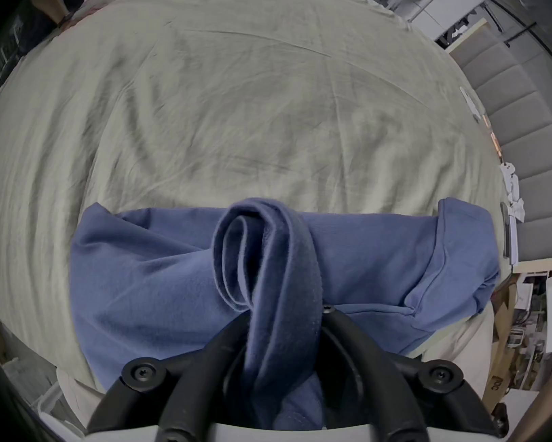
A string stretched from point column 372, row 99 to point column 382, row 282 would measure 20.3 centimeters.
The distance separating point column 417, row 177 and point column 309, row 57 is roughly 18.9 centimeters.
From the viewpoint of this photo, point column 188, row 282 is 10.2 centimeters away.
